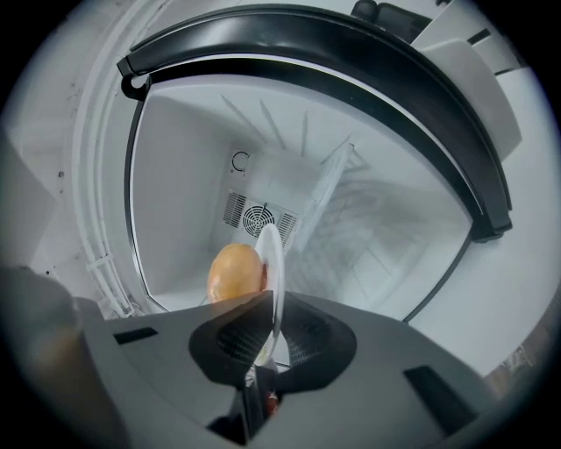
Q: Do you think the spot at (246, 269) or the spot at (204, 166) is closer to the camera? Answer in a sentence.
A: Between the spot at (246, 269) and the spot at (204, 166), the lens is nearest to the spot at (246, 269).
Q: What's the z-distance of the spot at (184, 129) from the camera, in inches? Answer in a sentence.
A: In camera coordinates, the spot at (184, 129) has a depth of 6.1 inches.
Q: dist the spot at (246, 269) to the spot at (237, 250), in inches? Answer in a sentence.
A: Measured in 3D, the distance from the spot at (246, 269) to the spot at (237, 250) is 1.0 inches.
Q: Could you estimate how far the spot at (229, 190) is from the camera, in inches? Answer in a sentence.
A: By my estimate, the spot at (229, 190) is 12.7 inches from the camera.
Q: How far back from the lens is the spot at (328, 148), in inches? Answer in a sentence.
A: Relative to the camera, the spot at (328, 148) sits at a depth of 5.8 inches.
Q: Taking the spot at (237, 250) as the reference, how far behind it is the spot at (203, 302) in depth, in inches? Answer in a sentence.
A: In this image, the spot at (203, 302) is behind the spot at (237, 250) by roughly 4.5 inches.
